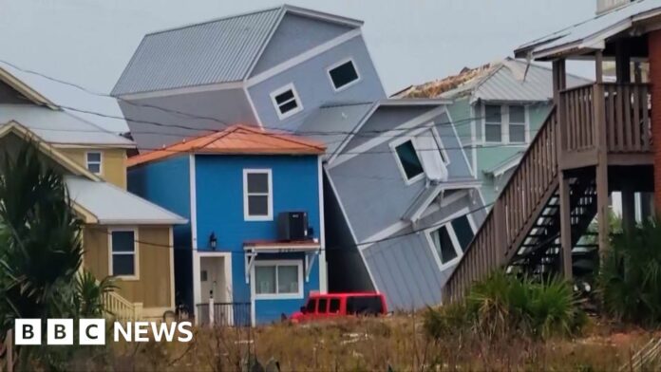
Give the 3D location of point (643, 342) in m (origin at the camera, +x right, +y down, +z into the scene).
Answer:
(4.69, 2.34, 22.02)

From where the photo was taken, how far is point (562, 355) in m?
20.3

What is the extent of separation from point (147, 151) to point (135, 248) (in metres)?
9.55

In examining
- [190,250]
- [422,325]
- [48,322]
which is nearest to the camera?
[48,322]

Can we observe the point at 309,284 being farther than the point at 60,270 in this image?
Yes

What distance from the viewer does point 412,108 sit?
1945 inches

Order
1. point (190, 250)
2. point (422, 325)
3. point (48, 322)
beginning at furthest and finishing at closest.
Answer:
point (190, 250) → point (422, 325) → point (48, 322)

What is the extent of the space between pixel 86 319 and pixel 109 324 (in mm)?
952

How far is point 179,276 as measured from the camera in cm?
4606

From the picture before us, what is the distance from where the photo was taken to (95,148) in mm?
47281

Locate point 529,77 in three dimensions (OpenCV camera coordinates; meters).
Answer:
(7.25, -3.96, 53.53)

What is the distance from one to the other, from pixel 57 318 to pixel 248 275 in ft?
82.0

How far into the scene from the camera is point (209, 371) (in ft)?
64.7

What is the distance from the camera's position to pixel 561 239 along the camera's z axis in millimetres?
28000

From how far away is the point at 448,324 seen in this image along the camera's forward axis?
23.9 metres

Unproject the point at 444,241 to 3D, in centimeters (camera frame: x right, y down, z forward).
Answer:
(385, 187, 4947)

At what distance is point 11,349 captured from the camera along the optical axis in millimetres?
19578

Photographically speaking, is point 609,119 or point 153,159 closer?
point 609,119

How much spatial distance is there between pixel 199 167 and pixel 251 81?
4.23 meters

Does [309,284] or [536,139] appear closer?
[536,139]

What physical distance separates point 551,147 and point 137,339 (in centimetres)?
984

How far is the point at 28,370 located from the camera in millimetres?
19297

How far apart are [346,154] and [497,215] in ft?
61.9
